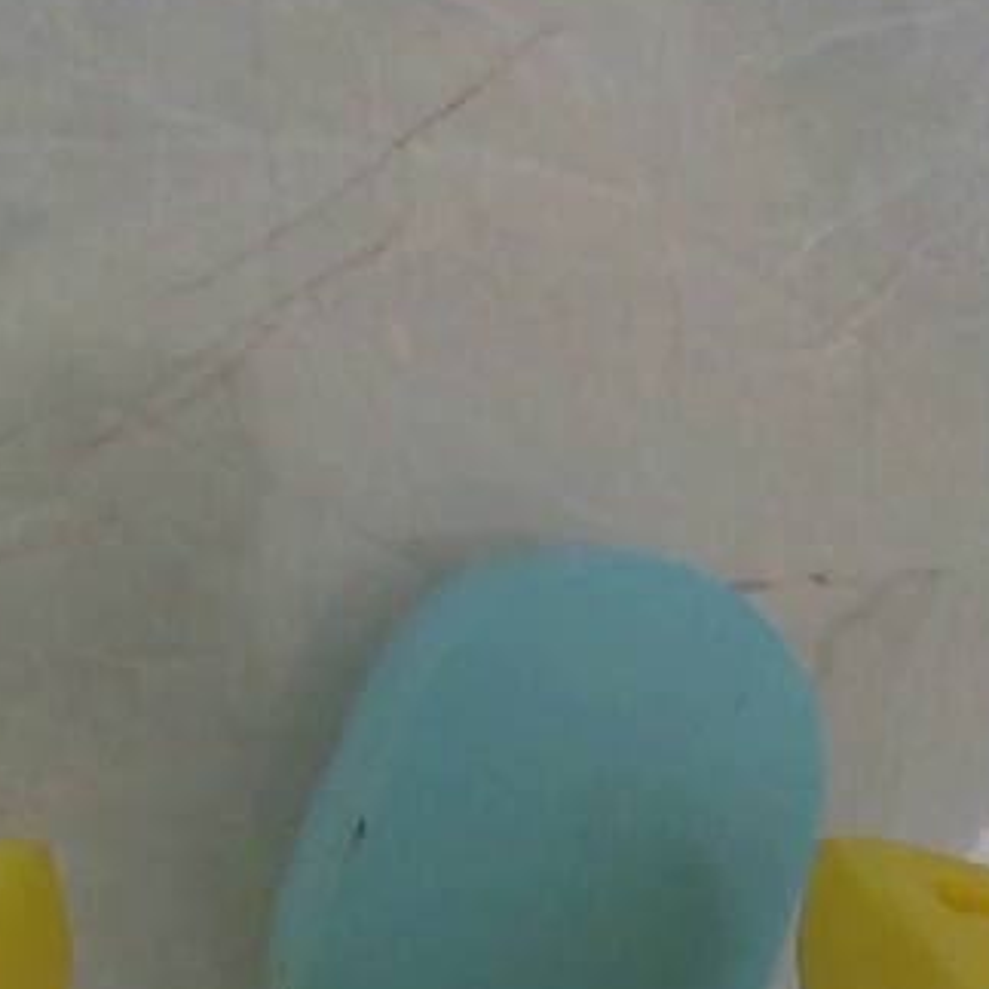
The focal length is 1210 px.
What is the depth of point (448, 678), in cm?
9.8
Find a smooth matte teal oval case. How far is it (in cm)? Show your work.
Position in the image: (546, 877)
Edge pixels: (314, 807), (776, 961)
Size in the image = sqrt((776 - 314)**2 + (961 - 807)**2) = 487 px
True size ~ 4.3 cm
Distance from the camera = focal length * true size / size in the image = 1210 * 4.3 / 487 = 10.7 cm
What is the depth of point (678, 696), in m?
0.102
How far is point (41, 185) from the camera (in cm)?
11.2
